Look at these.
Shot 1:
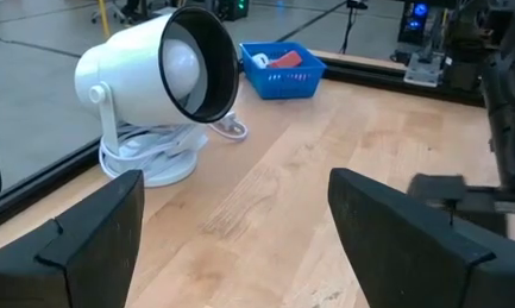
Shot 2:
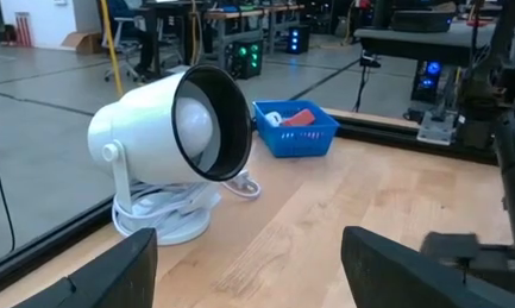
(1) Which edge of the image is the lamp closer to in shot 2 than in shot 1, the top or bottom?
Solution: bottom
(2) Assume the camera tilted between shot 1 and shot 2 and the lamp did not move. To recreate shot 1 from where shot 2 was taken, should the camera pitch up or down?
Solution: down
